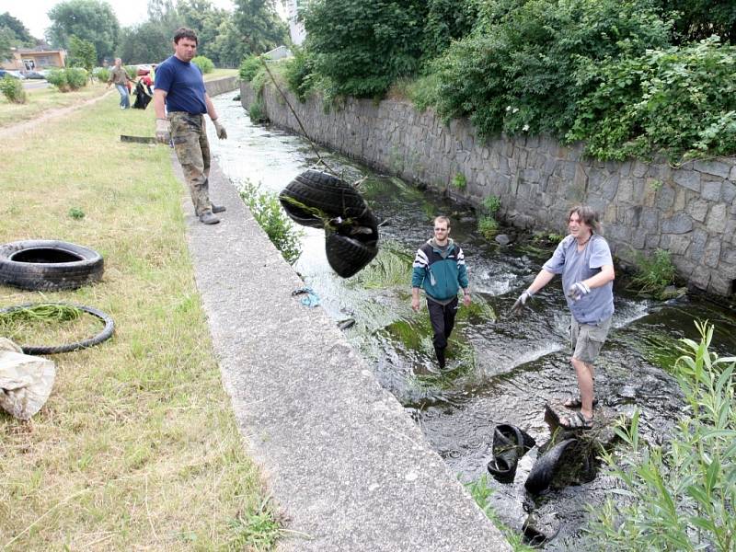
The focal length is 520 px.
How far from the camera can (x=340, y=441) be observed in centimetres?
284

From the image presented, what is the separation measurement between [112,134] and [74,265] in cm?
1140

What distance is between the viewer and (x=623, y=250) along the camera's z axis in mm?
7262

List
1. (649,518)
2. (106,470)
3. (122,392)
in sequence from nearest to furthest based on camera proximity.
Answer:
(649,518) < (106,470) < (122,392)

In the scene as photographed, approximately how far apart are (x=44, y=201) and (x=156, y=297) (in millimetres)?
3857

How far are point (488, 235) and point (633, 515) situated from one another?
7.14 metres

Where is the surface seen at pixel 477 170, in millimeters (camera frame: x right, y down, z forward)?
(2199, -2107, 10414)

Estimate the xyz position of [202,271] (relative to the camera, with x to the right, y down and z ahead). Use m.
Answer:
(-1.67, -0.04, 5.25)

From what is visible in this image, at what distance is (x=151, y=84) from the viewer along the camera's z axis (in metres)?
25.9

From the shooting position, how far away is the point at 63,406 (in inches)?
119

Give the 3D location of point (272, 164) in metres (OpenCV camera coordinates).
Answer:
(-2.84, -3.33, 15.53)

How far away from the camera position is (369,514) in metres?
2.37

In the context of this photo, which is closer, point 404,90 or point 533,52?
point 533,52

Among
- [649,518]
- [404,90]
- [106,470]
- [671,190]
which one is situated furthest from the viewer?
[404,90]

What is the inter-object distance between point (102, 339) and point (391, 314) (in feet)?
11.3

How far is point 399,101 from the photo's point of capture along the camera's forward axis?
44.7 feet

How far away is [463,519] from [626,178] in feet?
20.5

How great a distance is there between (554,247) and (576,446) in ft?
16.2

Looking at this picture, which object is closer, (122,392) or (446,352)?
(122,392)

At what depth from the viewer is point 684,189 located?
642 centimetres

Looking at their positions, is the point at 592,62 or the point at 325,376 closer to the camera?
the point at 325,376

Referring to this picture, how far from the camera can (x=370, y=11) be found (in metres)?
13.9

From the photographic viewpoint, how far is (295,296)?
4688 mm
